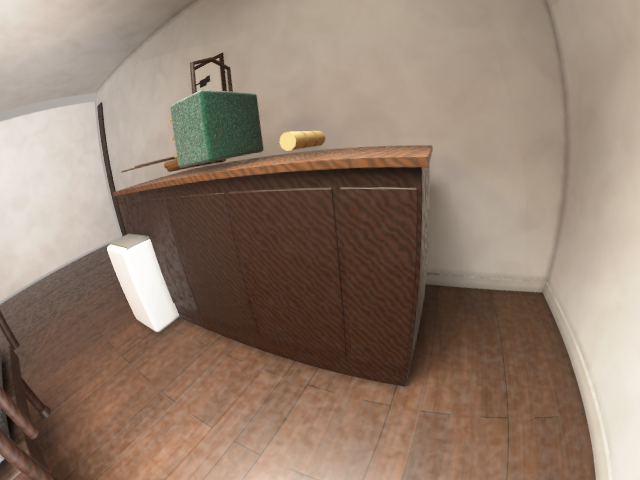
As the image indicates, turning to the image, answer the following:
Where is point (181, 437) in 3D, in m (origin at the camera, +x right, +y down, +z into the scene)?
(-0.593, 0.845, 0.794)

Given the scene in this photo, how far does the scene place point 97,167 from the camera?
3.508m

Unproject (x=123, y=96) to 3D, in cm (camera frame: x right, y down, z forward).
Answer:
(-263.1, -192.2, 246.6)

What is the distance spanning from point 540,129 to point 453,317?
49.47 inches

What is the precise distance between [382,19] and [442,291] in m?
1.825

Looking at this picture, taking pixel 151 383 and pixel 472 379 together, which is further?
pixel 151 383

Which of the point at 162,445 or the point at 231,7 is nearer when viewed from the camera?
the point at 162,445

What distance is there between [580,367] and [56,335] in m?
3.578

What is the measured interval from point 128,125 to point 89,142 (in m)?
1.812

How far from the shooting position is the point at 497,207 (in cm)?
137.3

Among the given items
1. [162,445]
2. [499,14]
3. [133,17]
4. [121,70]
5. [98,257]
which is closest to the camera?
[162,445]

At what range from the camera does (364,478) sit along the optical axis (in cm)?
63.5

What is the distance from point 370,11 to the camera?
3.948 ft

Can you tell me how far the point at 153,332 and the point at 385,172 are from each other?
1.749m

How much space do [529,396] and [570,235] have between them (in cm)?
94.5

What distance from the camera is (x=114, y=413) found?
0.838 metres

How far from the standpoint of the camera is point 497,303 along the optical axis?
1392mm

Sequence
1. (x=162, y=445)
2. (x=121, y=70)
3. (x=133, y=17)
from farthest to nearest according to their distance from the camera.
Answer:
(x=121, y=70) → (x=133, y=17) → (x=162, y=445)

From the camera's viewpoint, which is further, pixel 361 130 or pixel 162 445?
pixel 361 130

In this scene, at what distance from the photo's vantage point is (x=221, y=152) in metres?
1.071

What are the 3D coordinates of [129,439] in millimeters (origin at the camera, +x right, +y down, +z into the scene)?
(-864, 905, 724)

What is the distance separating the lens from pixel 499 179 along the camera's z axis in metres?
1.308

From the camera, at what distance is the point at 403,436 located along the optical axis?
773mm
